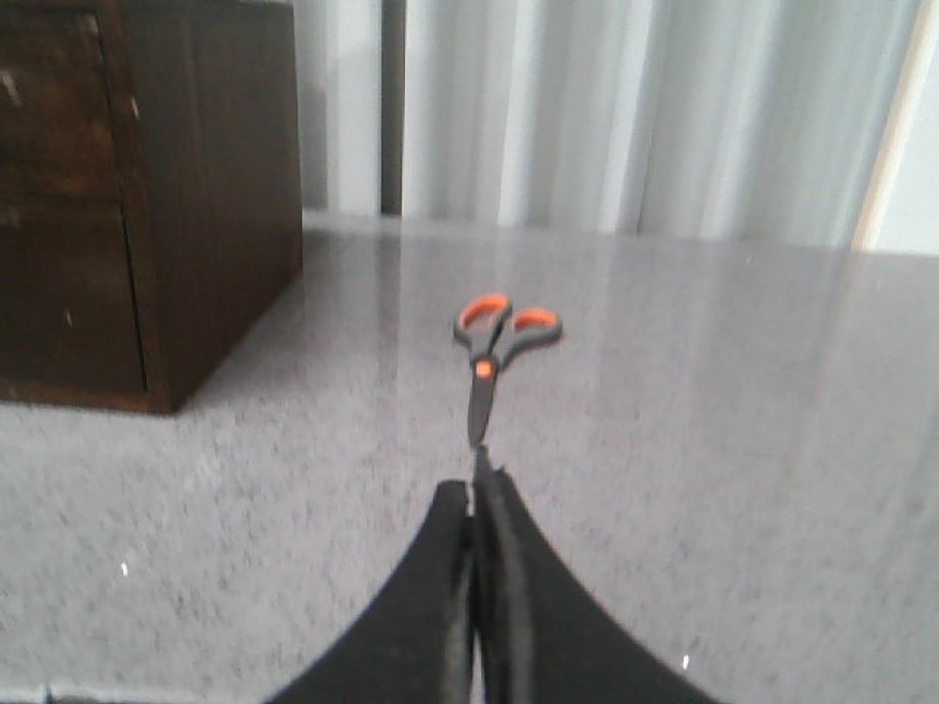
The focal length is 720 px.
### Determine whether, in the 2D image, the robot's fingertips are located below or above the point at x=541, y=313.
Below

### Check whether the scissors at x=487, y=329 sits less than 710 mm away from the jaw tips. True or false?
True

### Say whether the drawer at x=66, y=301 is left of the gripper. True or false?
True

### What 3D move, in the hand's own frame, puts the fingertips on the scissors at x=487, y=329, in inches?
Right 0.4 in, down 4.2 in, forward 15.3 in

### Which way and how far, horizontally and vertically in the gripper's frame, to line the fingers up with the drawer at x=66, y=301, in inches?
Left 8.2 in, down 1.7 in

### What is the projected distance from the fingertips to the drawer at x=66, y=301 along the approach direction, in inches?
Around 10.1 in

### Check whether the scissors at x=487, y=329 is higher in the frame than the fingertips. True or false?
True

